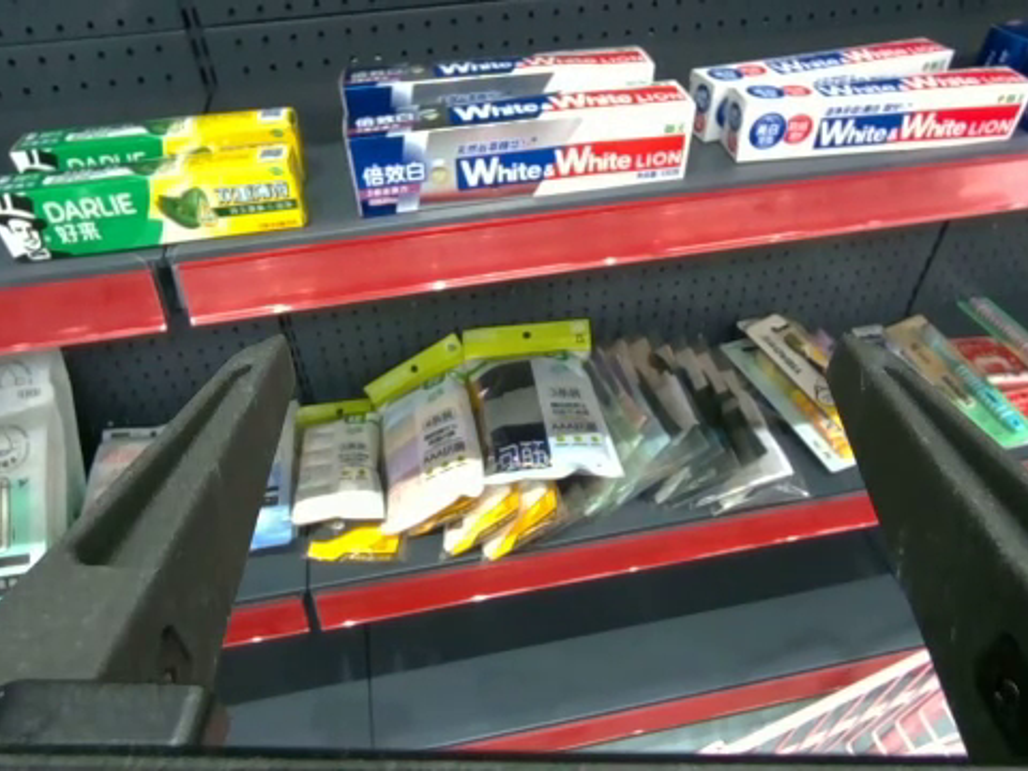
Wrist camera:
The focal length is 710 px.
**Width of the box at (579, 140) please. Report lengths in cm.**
6.2 cm.

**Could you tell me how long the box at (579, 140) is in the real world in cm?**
22.5 cm.

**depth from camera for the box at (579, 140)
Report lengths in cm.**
46.3 cm.

